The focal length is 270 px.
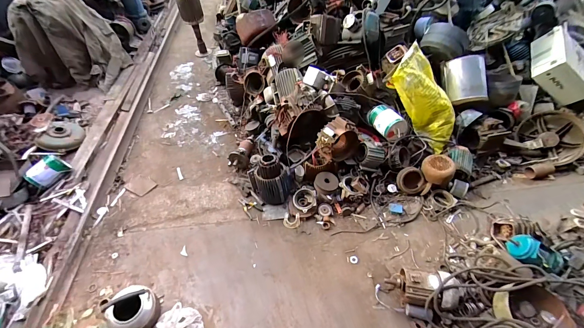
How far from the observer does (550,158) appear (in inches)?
84.00

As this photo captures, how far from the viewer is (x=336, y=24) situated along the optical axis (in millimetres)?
2251

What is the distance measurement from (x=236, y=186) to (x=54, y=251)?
3.606 feet

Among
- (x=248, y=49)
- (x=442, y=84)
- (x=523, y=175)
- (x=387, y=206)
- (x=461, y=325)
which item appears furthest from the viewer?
(x=248, y=49)

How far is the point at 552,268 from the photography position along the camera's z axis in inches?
49.53

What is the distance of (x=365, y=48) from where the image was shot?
6.788 ft

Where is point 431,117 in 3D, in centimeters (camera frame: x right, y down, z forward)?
(100.5, -33.7, 195.8)

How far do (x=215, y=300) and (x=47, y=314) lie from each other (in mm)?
798

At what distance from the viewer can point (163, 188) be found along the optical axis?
6.471ft

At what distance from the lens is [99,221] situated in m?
1.756

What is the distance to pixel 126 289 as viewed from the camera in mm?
1389

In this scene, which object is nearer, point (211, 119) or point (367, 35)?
point (367, 35)

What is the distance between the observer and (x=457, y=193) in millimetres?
1796

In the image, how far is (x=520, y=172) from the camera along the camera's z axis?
201.4 centimetres

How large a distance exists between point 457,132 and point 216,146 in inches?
74.51

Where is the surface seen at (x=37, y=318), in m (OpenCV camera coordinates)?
(-1.223, 0.744, 1.307)

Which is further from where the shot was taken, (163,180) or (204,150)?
(204,150)

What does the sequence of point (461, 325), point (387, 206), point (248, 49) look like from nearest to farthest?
point (461, 325) < point (387, 206) < point (248, 49)

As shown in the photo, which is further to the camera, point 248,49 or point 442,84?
point 248,49

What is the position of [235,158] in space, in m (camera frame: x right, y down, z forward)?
(-0.425, -0.038, 2.033)

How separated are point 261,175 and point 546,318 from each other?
1.520 metres

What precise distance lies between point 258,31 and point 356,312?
7.755ft

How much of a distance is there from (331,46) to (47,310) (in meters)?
2.449
